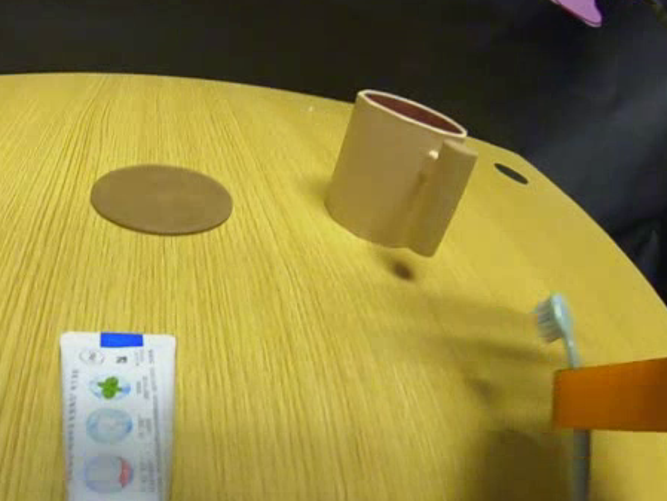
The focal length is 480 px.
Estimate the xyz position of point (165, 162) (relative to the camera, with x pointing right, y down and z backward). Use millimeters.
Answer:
(-116, -76, -332)

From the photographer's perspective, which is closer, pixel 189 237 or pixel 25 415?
pixel 25 415

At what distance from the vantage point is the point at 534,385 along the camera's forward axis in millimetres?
264

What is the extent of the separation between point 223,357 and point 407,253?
0.173 m

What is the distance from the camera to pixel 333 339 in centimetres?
22.9

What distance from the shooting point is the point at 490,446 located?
8.32 inches

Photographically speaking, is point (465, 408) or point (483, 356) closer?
point (465, 408)

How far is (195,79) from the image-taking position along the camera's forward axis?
0.554 metres

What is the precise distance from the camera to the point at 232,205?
0.302 m

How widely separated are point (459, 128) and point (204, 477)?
27.9 cm

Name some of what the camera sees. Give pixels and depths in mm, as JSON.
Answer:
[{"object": "black cloth wall", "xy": [75, 8], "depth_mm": 447}, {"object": "coaster", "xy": [159, 199], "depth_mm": 282}]

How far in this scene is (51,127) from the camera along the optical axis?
0.344 m

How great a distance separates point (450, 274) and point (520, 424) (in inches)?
4.92

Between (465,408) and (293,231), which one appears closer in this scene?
(465,408)

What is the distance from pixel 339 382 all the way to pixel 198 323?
0.234 feet

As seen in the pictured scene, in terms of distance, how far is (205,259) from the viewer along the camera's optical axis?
24.8 centimetres

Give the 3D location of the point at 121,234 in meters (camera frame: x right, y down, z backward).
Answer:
(-0.114, -0.013, -0.244)

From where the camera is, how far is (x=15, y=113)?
1.176ft
